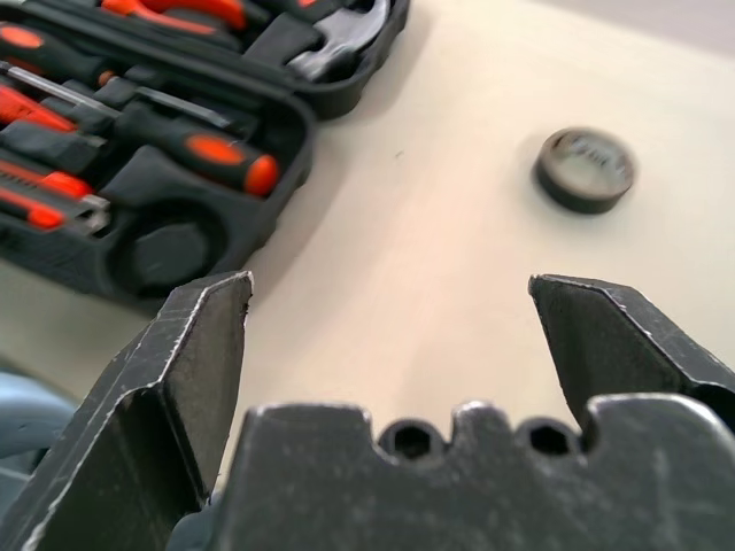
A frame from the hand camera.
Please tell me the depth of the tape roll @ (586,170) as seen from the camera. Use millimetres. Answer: 261
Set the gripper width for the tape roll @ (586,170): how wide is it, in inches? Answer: 2.1
